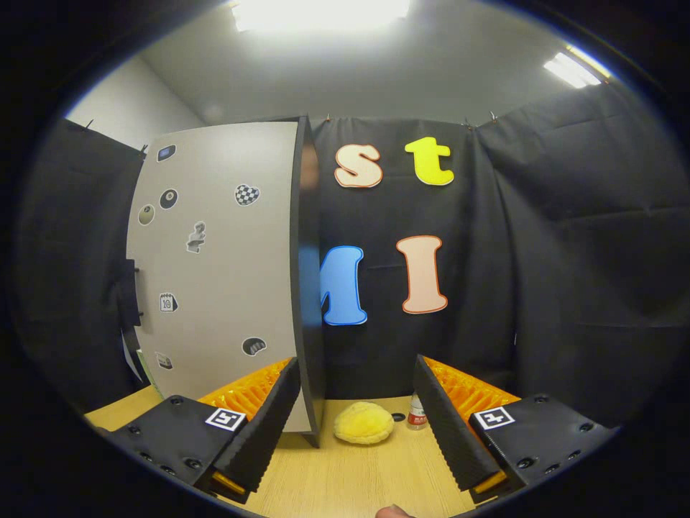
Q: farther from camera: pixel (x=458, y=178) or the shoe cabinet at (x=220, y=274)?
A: pixel (x=458, y=178)
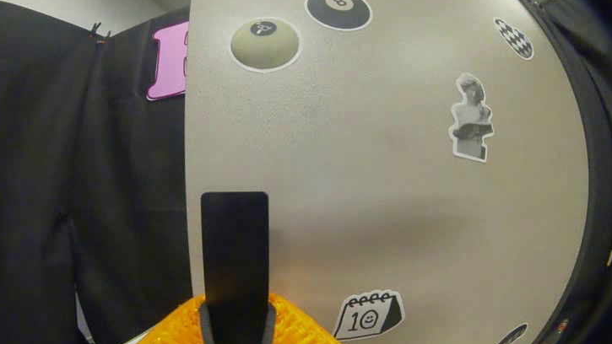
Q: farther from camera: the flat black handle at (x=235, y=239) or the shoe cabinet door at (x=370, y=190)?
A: shoe cabinet door
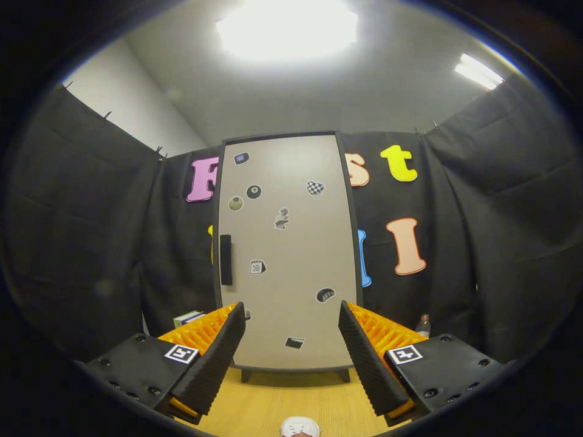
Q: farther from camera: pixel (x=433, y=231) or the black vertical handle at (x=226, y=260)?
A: pixel (x=433, y=231)
